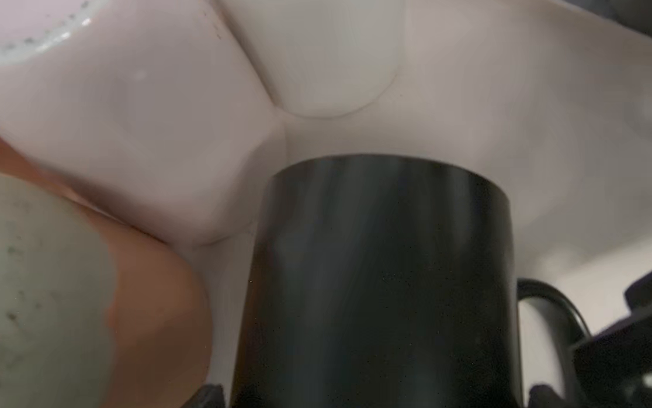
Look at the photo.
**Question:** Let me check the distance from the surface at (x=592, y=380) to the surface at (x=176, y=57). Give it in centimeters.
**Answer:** 13.9 cm.

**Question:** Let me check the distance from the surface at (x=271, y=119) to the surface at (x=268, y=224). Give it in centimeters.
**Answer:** 7.7 cm.

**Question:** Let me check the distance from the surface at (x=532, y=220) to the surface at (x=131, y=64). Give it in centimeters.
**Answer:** 15.5 cm.

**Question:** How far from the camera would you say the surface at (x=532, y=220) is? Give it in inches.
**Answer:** 6.3 in.

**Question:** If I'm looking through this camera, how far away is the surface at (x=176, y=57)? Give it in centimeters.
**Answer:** 11.5 cm.

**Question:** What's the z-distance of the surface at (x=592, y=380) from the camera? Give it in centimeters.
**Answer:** 9.6 cm.

